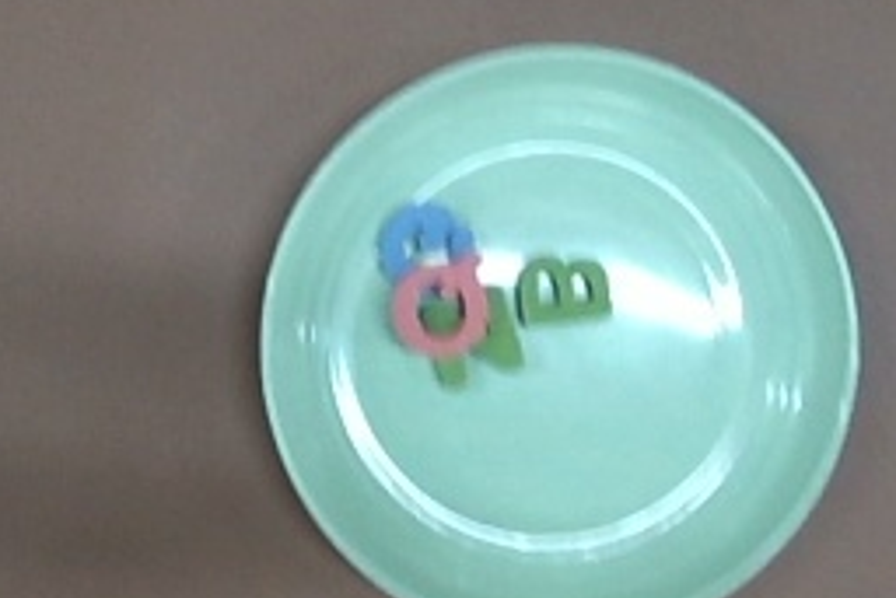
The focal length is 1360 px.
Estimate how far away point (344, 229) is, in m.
0.457
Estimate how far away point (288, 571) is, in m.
0.474
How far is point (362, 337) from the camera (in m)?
0.464
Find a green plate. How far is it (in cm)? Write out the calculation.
Position in the image: (558, 463)
Edge pixels: (264, 346), (855, 346)
Size in the image = 855 - 264 = 591 px
True size ≈ 19.7 cm
Depth = focal length · true size / size in the image = 1360 · 19.7 / 591 = 45.3 cm
